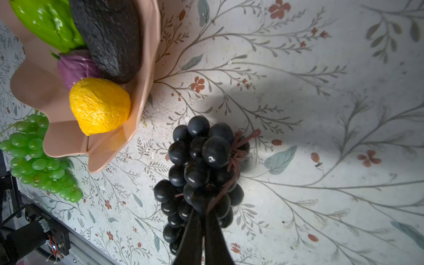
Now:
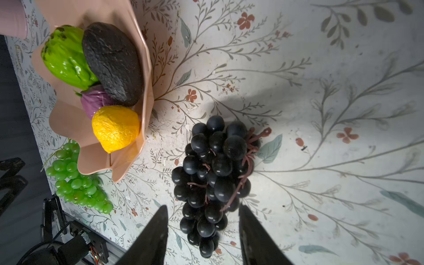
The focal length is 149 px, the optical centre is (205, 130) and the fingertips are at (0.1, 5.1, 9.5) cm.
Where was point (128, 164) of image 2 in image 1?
[112, 153]
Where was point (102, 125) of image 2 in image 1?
[84, 100]
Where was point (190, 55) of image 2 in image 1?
[205, 36]
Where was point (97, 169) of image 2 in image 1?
[68, 152]
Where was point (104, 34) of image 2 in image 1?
out of view
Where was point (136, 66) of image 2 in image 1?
[136, 36]
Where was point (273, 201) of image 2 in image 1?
[273, 215]
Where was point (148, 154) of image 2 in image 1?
[135, 143]
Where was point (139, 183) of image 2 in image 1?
[118, 174]
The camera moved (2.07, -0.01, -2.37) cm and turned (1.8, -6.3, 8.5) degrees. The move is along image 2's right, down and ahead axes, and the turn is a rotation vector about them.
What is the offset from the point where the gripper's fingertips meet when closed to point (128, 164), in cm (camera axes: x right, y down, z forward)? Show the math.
Match in image 1: (112, 153)
Lens distortion: small
Corrected for the turn = (112, 153) rotated by (-1.8, 6.3, -8.5) degrees = (137, 168)
Shift in x = 137 - 128 = 9 px, too small to triangulate
Estimated depth ≈ 17.3 cm
Right of the camera ≈ -8.9 cm
Down from the camera ≈ 3.8 cm
From the fingertips = (right, down, depth) - fingertips = (-8.9, 3.8, 17.3) - (0.1, 5.1, 9.5) = (-9.0, -1.3, 7.8) cm
Between the fingers? no
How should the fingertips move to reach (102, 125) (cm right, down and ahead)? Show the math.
Match in image 1: (84, 100)
Lens distortion: small
Corrected for the turn = (84, 100) rotated by (-1.8, 6.3, -8.5) degrees = (107, 123)
Shift in x = 107 - 102 = 5 px, too small to triangulate
Estimated depth ≈ 16.9 cm
Right of the camera = (x - centre x) · depth / focal length = (102 - 205) · 16.9 / 149 = -11.7 cm
Down from the camera = (y - centre y) · depth / focal length = (125 - 130) · 16.9 / 149 = -0.6 cm
From the fingertips = (right, down, depth) - fingertips = (-11.7, -0.6, 16.9) - (0.1, 5.1, 9.5) = (-11.8, -5.7, 7.4) cm
Between the fingers? no
